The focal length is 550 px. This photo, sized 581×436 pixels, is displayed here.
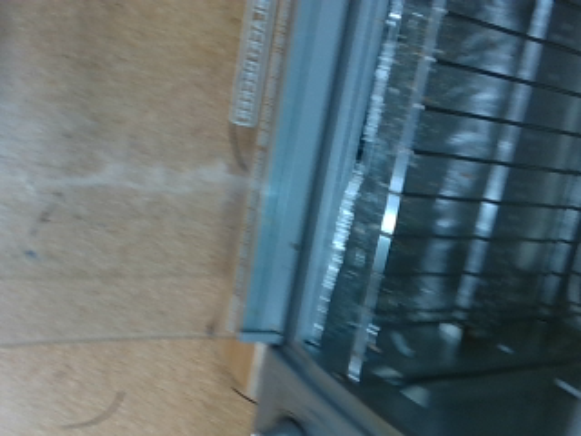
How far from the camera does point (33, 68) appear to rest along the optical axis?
27.4 cm

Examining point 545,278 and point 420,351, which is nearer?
point 420,351

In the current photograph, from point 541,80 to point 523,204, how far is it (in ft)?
0.255

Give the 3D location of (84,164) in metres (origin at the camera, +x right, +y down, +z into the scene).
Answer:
(-0.114, -0.027, 0.297)

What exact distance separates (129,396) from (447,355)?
196mm

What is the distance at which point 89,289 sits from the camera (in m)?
0.318

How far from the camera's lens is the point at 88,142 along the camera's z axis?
0.966 feet

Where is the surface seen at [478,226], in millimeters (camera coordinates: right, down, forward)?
(112, 7, 349)

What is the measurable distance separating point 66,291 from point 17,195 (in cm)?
6.0

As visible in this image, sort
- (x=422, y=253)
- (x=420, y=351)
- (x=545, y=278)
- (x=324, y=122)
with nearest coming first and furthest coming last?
(x=324, y=122) < (x=420, y=351) < (x=422, y=253) < (x=545, y=278)

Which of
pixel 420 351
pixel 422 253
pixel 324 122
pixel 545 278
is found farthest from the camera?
pixel 545 278

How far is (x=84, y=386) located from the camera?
334 millimetres

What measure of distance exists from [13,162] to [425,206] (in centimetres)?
22.3

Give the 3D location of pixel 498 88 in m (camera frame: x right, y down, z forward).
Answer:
(0.115, -0.074, 0.323)

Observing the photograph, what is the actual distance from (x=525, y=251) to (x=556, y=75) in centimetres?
11.4

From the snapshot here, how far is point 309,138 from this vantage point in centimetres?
27.3

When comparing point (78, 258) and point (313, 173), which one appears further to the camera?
point (78, 258)

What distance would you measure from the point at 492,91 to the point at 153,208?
0.207 m

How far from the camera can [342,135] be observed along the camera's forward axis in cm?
26.5

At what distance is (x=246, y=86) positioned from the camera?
26.1 centimetres

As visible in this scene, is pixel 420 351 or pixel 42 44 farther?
pixel 420 351

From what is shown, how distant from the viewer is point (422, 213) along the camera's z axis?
32.6 centimetres

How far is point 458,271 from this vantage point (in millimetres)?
350
